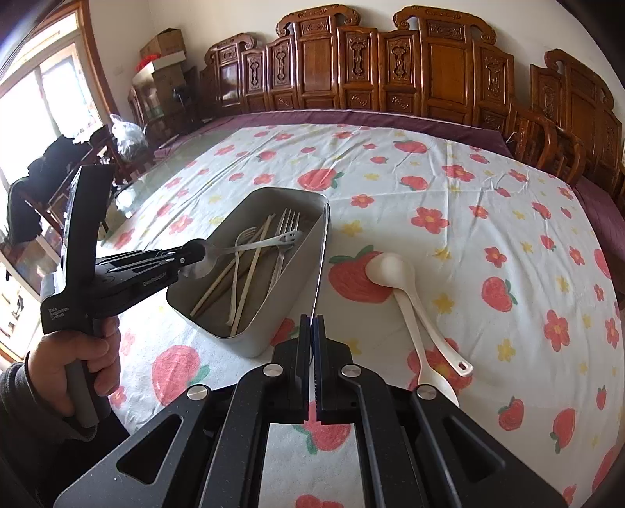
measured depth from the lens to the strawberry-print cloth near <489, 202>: 0.32 m.
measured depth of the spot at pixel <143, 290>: 0.13 m.
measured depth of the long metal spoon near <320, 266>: 0.29 m.
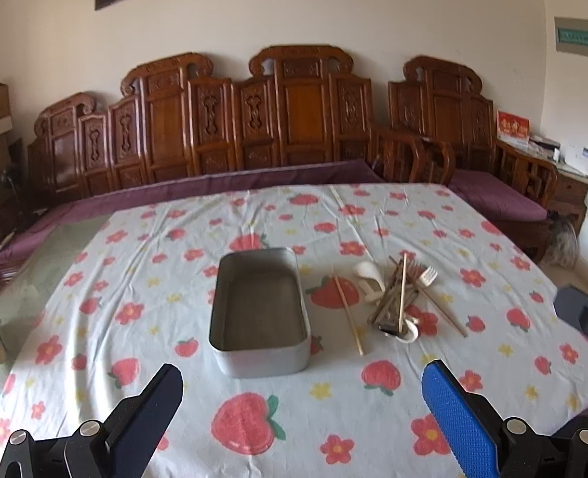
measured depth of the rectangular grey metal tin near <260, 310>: 0.44 m.
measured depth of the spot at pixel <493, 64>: 1.30 m.
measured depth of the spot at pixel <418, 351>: 0.35 m.
